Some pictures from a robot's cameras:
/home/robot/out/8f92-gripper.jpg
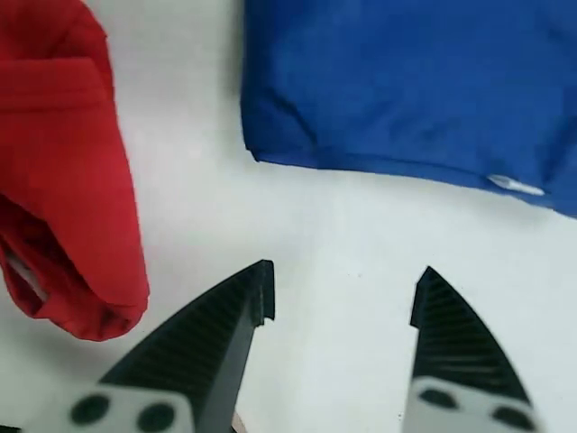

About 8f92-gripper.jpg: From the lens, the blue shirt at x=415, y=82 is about 14.4 cm away.
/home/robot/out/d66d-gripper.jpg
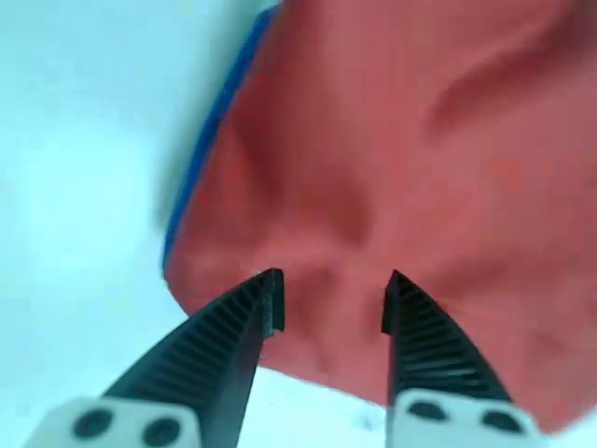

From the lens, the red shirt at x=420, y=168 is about 13.9 cm away.
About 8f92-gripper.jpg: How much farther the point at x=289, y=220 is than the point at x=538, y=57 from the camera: 5.2 cm.
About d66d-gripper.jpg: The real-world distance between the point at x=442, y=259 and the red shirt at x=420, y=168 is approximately 3.9 cm.
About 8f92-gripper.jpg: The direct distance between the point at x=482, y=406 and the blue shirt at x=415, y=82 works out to 10.8 cm.
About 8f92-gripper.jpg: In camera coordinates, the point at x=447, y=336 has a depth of 9.6 cm.
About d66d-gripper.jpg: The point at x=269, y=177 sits 12.7 cm from the camera.
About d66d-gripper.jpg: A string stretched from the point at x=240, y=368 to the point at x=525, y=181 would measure 11.3 cm.
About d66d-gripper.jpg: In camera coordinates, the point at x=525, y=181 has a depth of 14.6 cm.
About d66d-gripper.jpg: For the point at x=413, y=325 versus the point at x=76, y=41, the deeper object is the point at x=76, y=41.
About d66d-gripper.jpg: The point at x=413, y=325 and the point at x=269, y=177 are 5.9 cm apart.
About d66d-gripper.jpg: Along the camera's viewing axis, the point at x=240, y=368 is 9.9 cm out.
